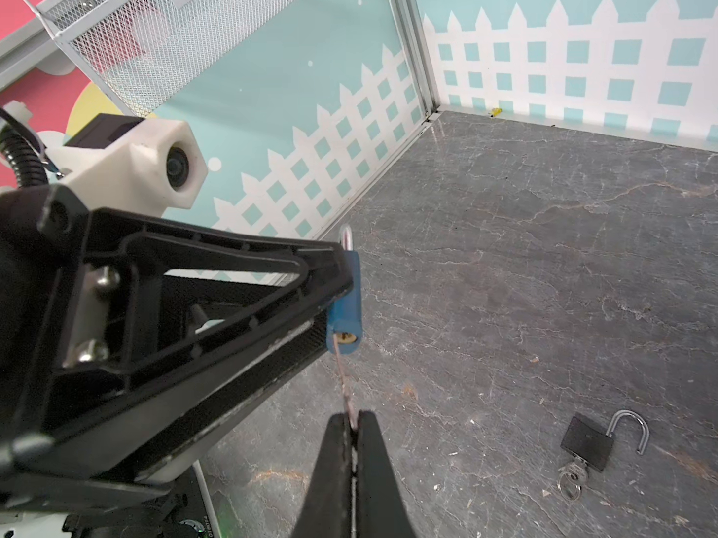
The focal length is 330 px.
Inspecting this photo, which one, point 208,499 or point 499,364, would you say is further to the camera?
point 208,499

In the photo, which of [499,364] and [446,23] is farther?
[446,23]

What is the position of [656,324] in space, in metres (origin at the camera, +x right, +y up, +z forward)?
(0.293, -0.050, 0.335)

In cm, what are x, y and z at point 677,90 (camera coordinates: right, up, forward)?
(41.1, 21.6, 42.0)

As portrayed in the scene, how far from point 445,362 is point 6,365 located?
15.02 inches

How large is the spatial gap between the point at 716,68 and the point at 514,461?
0.478 metres

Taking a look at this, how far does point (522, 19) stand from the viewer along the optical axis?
1.605 ft

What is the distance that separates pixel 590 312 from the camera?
364 millimetres

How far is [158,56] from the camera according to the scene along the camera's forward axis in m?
0.312

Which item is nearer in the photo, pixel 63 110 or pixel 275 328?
pixel 275 328

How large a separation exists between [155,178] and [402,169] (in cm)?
53.6

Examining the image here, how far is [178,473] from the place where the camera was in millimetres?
111

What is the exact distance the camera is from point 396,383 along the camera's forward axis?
16.13 inches

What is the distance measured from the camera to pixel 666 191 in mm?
398

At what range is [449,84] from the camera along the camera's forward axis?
26.55 inches

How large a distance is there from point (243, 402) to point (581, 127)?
0.633 meters

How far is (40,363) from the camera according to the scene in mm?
74

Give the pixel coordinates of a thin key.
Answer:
[344,386]
